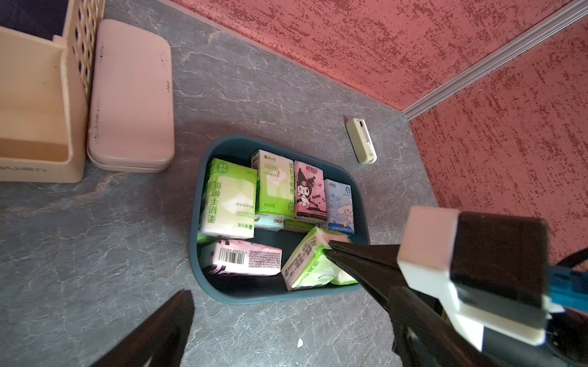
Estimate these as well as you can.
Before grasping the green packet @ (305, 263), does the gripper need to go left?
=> Nope.
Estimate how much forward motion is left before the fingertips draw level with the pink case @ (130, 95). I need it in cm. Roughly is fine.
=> 17
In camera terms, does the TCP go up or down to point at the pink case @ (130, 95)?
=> up
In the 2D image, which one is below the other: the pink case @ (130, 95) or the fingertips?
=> The fingertips.
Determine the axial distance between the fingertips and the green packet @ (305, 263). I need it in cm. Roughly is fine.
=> 9
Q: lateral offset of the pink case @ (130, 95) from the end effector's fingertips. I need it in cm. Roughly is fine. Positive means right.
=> -17
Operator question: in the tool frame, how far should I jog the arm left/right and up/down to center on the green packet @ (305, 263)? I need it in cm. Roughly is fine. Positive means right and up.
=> (1, -7)
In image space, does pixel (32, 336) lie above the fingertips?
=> Nope.
